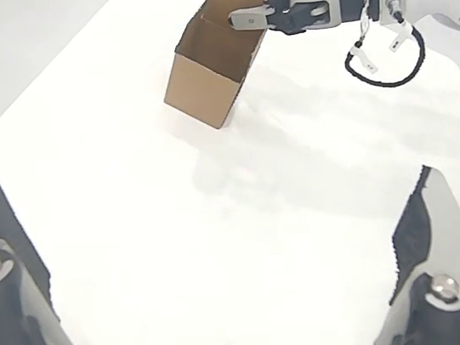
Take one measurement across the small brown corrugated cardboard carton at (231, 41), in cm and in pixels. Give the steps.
Actual span ≈ 8.7 cm
Edges: (189, 22), (256, 52)
Span in the image = √((256 - 189)² + (52 - 22)²) = 73 px
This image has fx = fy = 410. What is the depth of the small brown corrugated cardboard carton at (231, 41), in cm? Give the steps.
Distance = focal length · actual span / span in the image = 410 · 8.7 / 73 = 48.9 cm
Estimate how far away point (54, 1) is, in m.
1.463
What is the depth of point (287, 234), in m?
0.449
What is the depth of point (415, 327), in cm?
7.8
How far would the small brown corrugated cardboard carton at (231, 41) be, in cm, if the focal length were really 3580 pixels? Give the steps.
Distance = focal length · actual span / span in the image = 3580 · 8.7 / 73 = 426.7 cm
